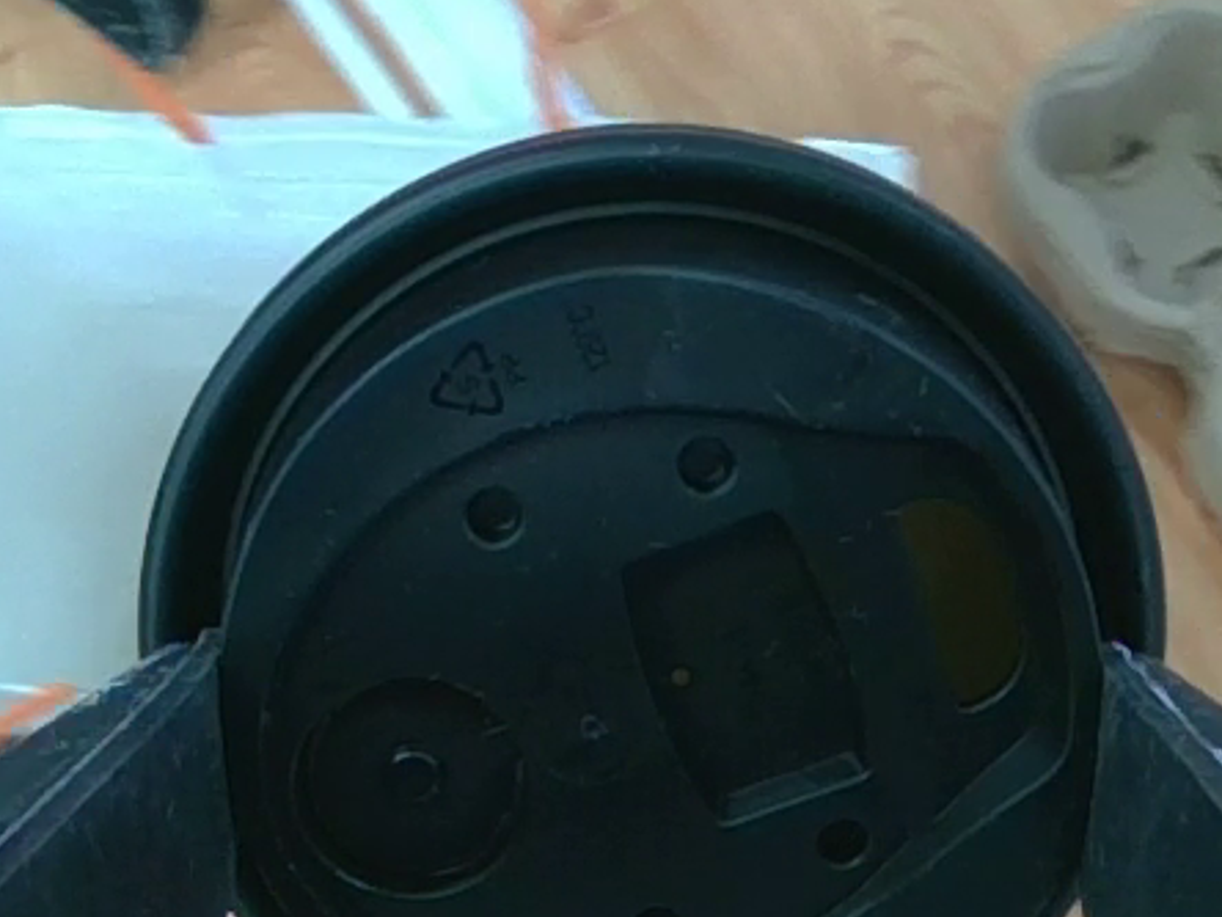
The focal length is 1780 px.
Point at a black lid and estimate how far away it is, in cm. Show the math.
Location: (653, 543)
Opposite edges: (233, 766), (1133, 456)
Size in the image = √((1133 - 233)² + (766 - 456)²) = 952 px
Physical size ≈ 7.8 cm
Depth = focal length × physical size / size in the image = 1780 × 7.8 / 952 = 14.6 cm
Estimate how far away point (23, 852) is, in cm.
10.0
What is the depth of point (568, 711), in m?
0.143
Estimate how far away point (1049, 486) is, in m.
0.143
